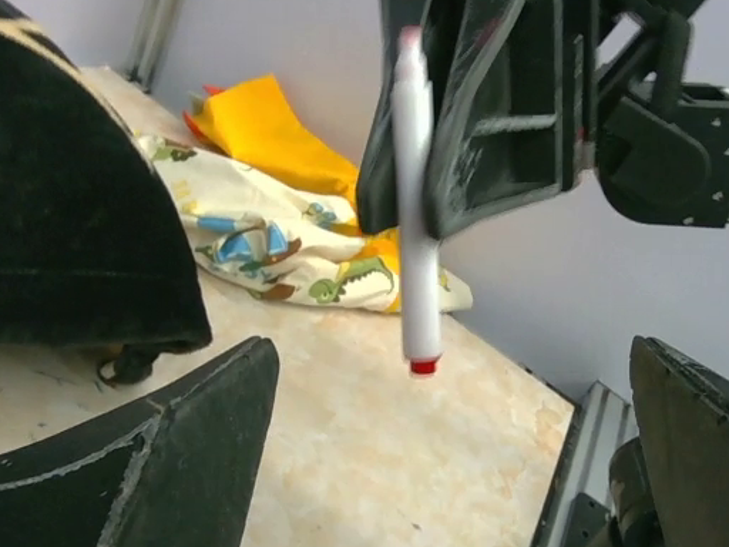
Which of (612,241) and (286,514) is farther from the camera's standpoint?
(612,241)

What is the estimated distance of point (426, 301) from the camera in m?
0.150

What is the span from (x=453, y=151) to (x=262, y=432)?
0.079 metres

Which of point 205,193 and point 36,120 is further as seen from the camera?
point 205,193

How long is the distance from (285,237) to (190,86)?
42.9 cm

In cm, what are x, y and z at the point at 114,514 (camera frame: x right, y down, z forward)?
(-3.2, 3.1, 8.4)

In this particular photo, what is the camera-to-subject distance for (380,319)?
0.628 m

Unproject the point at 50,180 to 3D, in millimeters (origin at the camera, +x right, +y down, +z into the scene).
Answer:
(-156, -47, 334)

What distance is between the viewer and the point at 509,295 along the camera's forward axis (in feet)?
2.409

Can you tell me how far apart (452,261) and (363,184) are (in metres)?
0.618

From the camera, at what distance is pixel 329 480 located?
1.448ft

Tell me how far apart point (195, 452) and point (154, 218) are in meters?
0.302

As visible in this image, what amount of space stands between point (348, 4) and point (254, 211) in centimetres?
33.6

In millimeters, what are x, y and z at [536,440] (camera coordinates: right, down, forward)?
(167, 163, 580)

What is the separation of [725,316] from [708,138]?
45.8 centimetres

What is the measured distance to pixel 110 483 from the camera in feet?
0.273

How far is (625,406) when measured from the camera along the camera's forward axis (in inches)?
27.47

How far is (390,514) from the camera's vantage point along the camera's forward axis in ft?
1.442

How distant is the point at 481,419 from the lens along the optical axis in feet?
1.866

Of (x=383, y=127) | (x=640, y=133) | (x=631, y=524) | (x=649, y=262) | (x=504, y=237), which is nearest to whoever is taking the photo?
(x=383, y=127)

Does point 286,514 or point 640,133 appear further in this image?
point 286,514

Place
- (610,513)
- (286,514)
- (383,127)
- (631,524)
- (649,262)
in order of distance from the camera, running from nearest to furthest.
(383,127) → (631,524) → (286,514) → (610,513) → (649,262)

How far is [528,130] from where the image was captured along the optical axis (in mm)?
191
